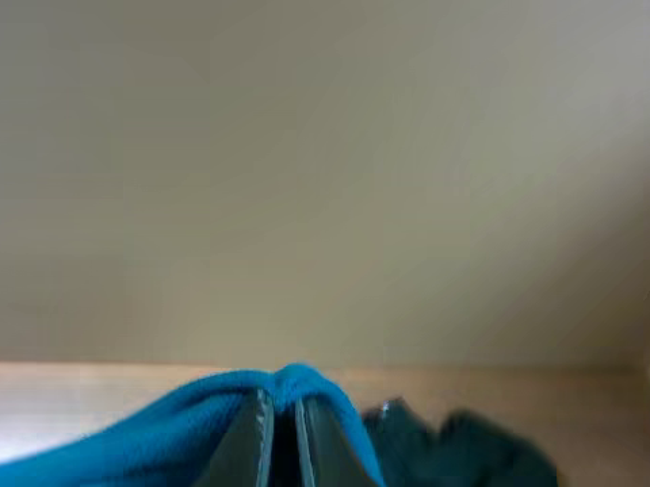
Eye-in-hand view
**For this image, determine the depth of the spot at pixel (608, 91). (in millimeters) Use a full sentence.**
Relative to the camera, the spot at pixel (608, 91) sits at a depth of 431 millimeters.

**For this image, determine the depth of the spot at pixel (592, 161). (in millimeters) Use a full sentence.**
Relative to the camera, the spot at pixel (592, 161) sits at a depth of 485 millimeters.

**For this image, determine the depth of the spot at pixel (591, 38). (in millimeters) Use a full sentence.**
Relative to the camera, the spot at pixel (591, 38) sits at a depth of 399 millimeters.

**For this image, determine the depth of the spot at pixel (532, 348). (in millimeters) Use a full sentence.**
Relative to the camera, the spot at pixel (532, 348) sits at a depth of 712 millimeters.

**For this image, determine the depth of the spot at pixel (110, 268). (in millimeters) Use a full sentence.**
Relative to the camera, the spot at pixel (110, 268) sits at a depth of 589 millimeters.

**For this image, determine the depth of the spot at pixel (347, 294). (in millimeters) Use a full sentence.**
Relative to the camera, the spot at pixel (347, 294) sits at a depth of 626 millimeters.

